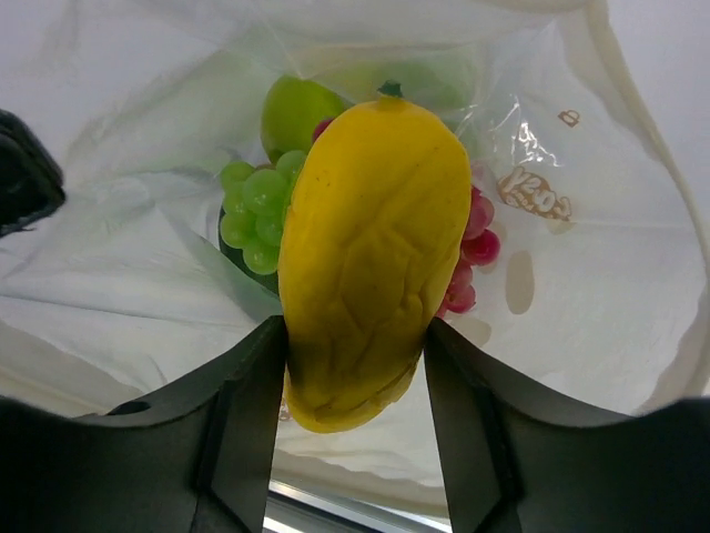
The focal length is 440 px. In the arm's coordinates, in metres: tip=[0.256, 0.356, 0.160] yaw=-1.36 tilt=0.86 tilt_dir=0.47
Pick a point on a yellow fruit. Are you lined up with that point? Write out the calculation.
Yellow fruit: pixel (378, 215)
Spot straight below the gripper: (354, 327)
Error right in the picture: about 0.017 m
Error up in the picture: about 0.035 m
Picture right, in the arm's axes = (cos(yaw), sin(yaw)) = (cos(-1.36), sin(-1.36)) = (0.209, -0.978)
Picture up, in the arm's axes = (-sin(yaw), cos(yaw)) = (0.978, 0.209)
Move = error right * picture right + error up * picture up = 0.017 * (0.209, -0.978) + 0.035 * (0.978, 0.209) = (0.038, -0.009) m
Target = tip + move = (0.256, 0.356) + (0.038, -0.009) = (0.294, 0.347) m
Distance to move = sqrt(0.038^2 + (-0.009)^2) = 0.039 m
Lined up (within 0.02 m)? 0.039 >= 0.02, so no
